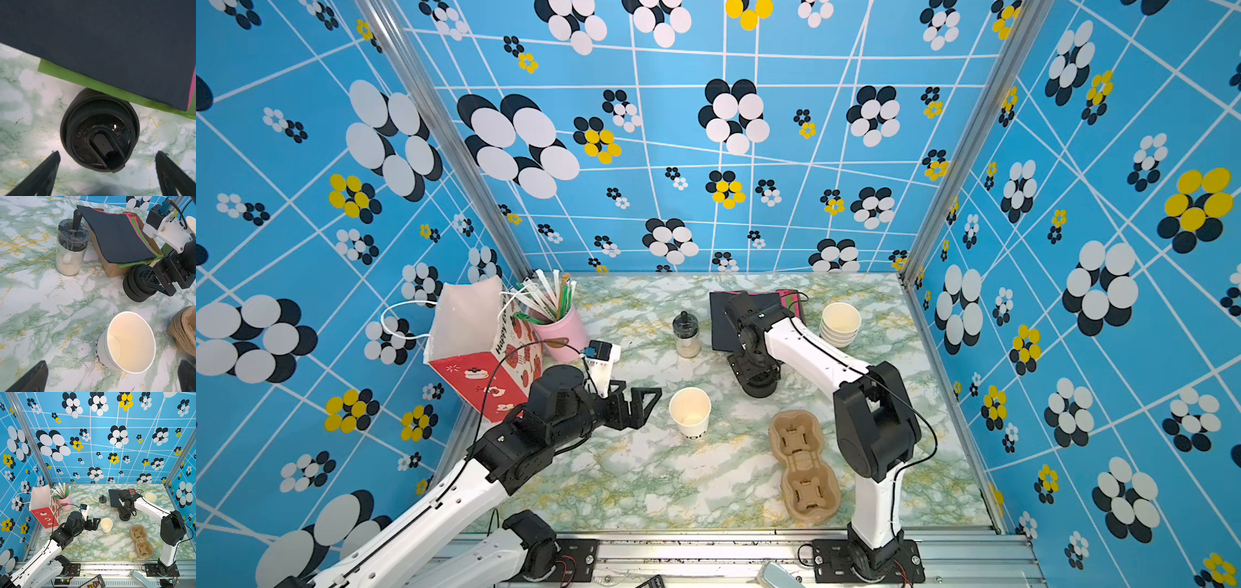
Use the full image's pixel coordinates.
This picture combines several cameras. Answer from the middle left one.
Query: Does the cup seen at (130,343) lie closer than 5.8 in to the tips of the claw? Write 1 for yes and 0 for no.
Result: 0
